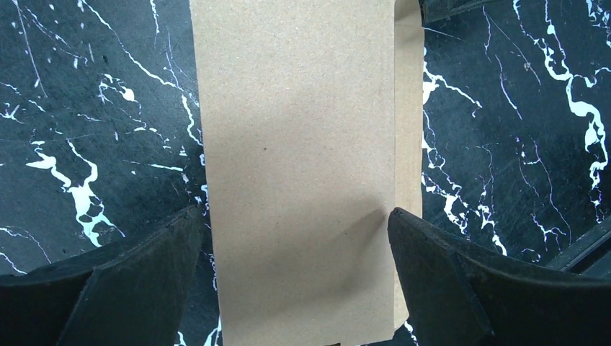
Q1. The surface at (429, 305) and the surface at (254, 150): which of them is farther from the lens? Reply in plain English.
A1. Of the two, the surface at (429, 305) and the surface at (254, 150), the farther is the surface at (254, 150).

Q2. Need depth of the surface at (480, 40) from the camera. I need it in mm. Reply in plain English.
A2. From the viewpoint of this photo, the surface at (480, 40) is 216 millimeters away.

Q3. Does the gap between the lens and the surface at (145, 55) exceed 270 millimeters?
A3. no

